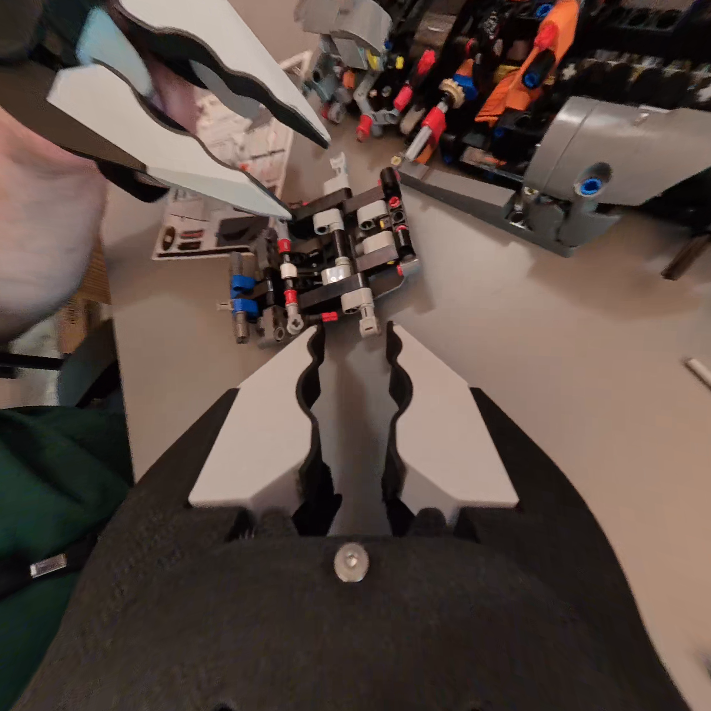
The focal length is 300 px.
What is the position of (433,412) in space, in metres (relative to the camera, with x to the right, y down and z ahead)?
(0.022, 0.016, 0.084)

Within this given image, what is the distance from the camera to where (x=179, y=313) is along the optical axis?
0.252 m

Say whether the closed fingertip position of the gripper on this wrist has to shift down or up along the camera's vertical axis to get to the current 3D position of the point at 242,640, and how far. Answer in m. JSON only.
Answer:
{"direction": "down", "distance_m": 0.054}

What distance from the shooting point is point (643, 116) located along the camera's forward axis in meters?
0.081

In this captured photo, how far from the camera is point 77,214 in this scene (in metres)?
0.265

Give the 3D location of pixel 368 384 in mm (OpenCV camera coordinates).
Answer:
(7, 16, 159)

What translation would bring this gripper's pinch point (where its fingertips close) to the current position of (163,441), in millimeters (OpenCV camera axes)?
(-151, 82, 82)

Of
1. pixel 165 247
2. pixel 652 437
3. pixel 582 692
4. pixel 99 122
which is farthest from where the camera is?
pixel 165 247

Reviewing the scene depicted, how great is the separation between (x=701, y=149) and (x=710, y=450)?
0.090m

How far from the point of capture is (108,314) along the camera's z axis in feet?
6.251

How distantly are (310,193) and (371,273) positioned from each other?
0.097 metres

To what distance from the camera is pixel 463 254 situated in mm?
147

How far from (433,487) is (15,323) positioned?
0.460 meters

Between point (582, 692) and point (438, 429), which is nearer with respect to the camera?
point (582, 692)

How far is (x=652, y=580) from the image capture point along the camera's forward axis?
0.098 m

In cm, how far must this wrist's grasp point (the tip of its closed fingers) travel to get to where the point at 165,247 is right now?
23.3

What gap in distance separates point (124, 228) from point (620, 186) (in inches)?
16.41

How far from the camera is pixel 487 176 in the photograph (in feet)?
0.463

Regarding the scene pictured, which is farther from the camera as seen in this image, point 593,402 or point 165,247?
point 165,247

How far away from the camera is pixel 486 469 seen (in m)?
0.069

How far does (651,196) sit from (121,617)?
148mm

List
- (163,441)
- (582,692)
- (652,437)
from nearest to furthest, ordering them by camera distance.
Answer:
(582,692) < (652,437) < (163,441)

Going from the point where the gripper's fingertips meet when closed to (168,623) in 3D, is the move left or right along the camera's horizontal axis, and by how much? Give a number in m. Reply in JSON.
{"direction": "left", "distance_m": 0.027}

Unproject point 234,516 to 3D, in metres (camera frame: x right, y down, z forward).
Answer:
(-0.024, 0.032, 0.059)

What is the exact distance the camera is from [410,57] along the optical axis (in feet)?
0.436

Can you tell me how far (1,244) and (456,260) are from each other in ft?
1.232

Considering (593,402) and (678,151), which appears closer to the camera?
(678,151)
